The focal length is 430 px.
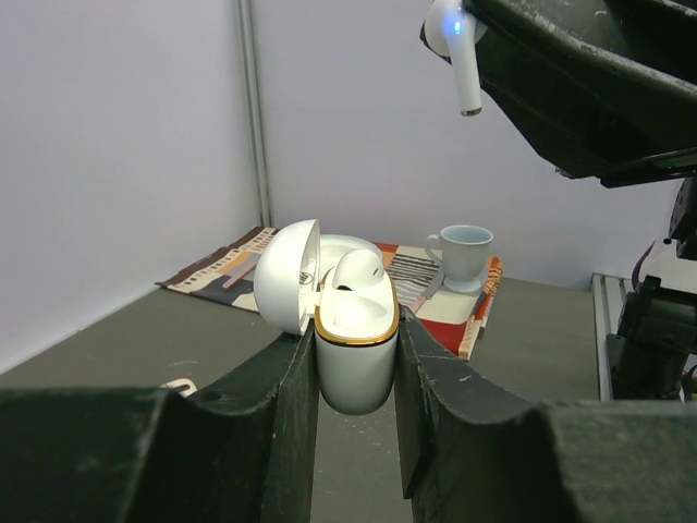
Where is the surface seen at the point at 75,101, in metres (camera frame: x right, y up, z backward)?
(-0.406, 0.234, -0.613)

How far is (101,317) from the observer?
2.253 feet

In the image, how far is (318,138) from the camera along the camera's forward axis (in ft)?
2.991

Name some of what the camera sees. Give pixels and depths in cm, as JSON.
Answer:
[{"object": "white charging case", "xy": [356, 365], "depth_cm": 10.7}]

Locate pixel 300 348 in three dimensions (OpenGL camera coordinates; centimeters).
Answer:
(-1.3, -2.1, -10.4)

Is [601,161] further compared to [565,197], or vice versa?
[565,197]

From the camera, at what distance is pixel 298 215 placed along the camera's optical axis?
3.316 ft

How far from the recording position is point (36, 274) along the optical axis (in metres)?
0.602

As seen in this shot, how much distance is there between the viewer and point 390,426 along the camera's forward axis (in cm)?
46.6

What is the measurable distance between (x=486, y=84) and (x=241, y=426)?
11.9cm

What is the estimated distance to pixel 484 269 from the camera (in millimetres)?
772

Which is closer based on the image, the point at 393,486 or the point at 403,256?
the point at 393,486

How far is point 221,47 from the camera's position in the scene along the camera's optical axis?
33.40 inches

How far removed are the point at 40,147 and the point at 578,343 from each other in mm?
799

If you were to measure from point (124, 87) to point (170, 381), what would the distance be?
0.476 m

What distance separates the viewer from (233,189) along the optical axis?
3.104ft

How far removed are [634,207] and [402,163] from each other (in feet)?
1.364

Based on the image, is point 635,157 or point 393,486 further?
point 393,486
